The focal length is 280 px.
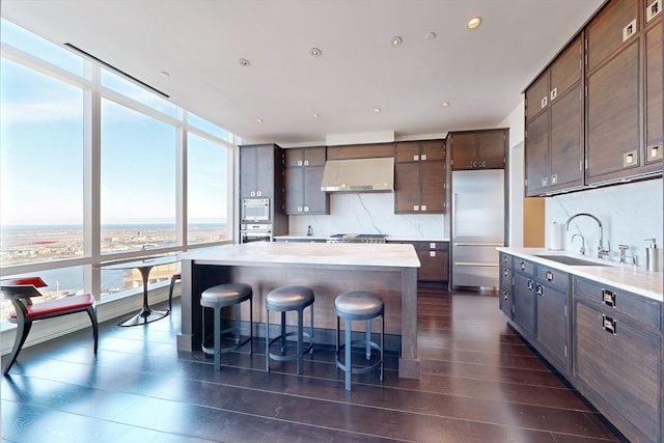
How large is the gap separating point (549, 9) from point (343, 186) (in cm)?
345

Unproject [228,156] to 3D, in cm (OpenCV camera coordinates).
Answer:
(-211, -134, 583)

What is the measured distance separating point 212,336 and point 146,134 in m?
3.01

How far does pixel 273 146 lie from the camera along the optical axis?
5469mm

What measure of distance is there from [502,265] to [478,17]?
2.59 metres

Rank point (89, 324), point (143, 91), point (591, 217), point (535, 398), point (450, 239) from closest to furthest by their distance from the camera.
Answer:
point (535, 398) → point (591, 217) → point (89, 324) → point (143, 91) → point (450, 239)

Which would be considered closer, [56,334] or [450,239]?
[56,334]

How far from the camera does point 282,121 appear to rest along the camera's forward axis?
472cm

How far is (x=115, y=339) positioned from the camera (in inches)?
116

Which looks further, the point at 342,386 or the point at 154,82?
the point at 154,82

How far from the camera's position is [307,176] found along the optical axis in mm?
5629

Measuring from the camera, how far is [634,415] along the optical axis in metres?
1.59

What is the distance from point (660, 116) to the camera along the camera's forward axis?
66.7 inches

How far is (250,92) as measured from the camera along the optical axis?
367 cm

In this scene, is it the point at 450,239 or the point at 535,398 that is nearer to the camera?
the point at 535,398

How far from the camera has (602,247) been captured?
2.53 m

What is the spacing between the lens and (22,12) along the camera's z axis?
229cm

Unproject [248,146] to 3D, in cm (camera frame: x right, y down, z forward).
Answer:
(-163, -146, 557)

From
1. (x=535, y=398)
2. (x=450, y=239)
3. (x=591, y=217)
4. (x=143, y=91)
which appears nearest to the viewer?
(x=535, y=398)

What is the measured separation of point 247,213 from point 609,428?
5.32 metres

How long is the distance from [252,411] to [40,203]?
10.0 ft

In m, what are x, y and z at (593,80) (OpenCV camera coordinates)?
(2.06, -1.11, 2.24)

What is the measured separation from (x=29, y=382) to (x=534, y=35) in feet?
16.7
